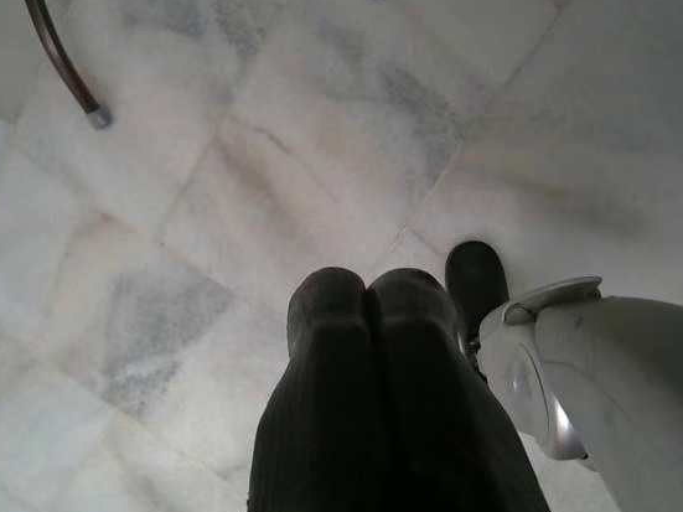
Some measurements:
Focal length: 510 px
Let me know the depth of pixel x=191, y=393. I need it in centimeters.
68.5 centimeters.
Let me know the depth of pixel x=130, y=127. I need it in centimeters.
67.1 centimeters.
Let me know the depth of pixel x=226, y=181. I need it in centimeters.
65.4 centimeters.
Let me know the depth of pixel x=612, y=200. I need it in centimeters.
58.5 centimeters.
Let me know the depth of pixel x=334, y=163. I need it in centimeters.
63.1 centimeters.
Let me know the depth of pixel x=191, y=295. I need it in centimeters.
67.4 centimeters.
